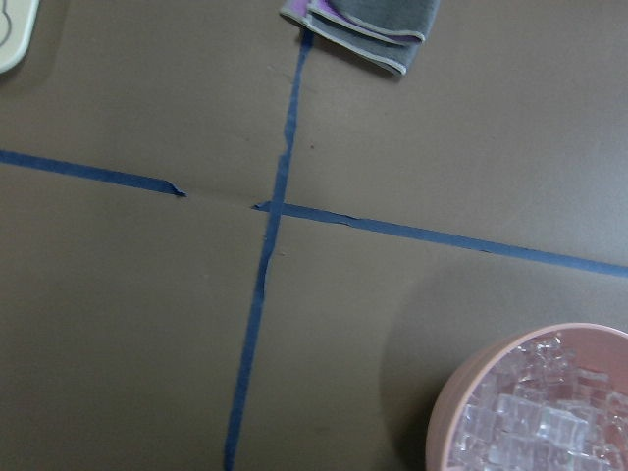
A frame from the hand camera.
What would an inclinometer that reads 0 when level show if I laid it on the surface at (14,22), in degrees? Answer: 8
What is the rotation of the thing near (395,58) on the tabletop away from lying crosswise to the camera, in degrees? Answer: 10
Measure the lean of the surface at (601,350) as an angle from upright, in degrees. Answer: 14
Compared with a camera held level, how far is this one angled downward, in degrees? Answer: 79
